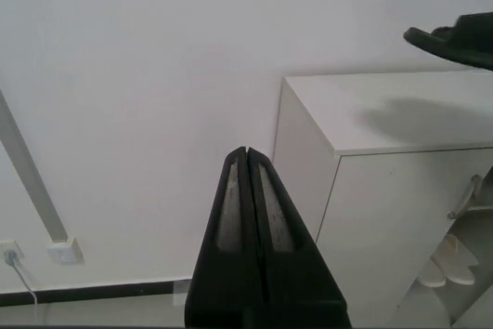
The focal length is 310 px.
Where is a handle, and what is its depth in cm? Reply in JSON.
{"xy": [473, 190], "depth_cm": 45.0}
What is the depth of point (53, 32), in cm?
52.4
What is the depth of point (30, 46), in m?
0.533
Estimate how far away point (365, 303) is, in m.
0.653
